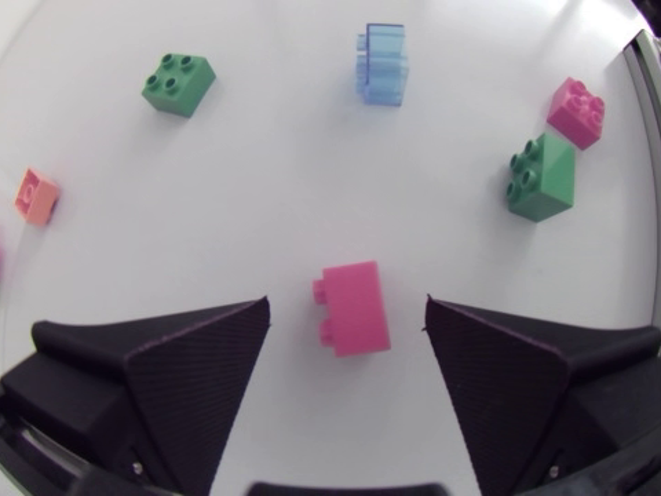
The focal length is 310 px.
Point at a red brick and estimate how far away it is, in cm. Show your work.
Location: (353, 306)
Edge pixels: (342, 266), (357, 355)
Span in pixels = sqrt((357 - 342)^2 + (355 - 266)^2) = 90 px
Actual span ≈ 3.1 cm
Distance from the camera = focal length * actual span / span in pixels = 310 * 3.1 / 90 = 10.7 cm
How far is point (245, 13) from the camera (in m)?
0.174
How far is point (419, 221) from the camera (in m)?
0.141
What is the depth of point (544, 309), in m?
0.130
